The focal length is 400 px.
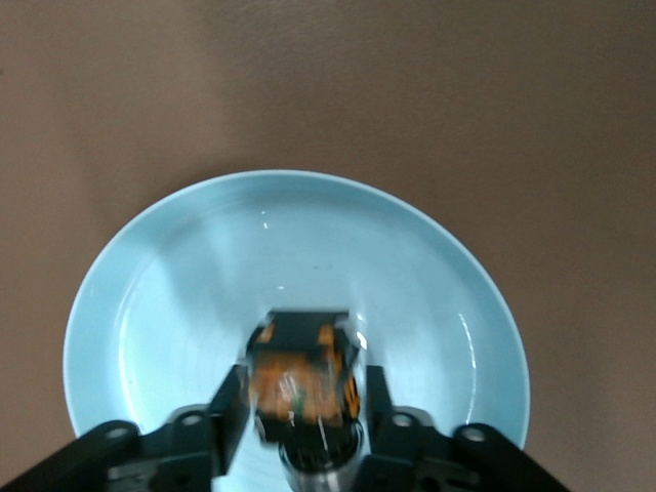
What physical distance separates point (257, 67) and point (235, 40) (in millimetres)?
13

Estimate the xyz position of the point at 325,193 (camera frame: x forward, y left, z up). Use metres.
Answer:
(0.146, 0.002, 0.021)

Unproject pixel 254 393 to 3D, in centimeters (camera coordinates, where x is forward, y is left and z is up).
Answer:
(12.7, 2.4, -4.6)

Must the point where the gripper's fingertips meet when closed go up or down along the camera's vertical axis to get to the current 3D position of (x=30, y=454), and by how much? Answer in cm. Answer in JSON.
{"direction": "down", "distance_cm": 4.1}

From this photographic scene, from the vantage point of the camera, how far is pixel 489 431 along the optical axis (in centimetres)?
10.9

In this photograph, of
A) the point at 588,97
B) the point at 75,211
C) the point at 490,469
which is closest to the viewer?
the point at 490,469

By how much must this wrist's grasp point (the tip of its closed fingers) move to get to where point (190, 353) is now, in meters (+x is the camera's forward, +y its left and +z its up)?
(0.006, 0.050, 0.018)

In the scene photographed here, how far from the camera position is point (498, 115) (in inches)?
5.78

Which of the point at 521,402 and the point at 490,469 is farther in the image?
the point at 521,402

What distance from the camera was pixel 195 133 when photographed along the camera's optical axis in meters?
0.158

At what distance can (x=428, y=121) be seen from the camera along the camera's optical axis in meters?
0.150

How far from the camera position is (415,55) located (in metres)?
0.145

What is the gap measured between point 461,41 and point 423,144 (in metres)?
0.038

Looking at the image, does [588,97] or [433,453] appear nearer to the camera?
[433,453]

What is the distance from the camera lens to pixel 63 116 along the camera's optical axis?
161 millimetres

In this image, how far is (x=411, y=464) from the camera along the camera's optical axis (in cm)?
9.0

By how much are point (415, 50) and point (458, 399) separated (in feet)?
0.454

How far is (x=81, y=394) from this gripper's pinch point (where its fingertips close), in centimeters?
9.7

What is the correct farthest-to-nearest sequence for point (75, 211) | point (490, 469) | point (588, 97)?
point (75, 211) → point (588, 97) → point (490, 469)

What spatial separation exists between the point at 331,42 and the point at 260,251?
83 millimetres

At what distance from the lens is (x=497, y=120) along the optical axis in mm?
147

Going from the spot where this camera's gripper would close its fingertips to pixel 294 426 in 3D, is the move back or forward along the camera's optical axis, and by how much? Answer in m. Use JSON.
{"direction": "back", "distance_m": 0.037}

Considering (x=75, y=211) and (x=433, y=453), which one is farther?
(x=75, y=211)

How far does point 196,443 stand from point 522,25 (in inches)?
6.71

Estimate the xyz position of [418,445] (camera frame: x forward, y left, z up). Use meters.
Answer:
(0.106, -0.024, -0.052)

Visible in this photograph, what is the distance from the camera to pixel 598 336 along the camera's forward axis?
161 mm

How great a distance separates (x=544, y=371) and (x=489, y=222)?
69mm
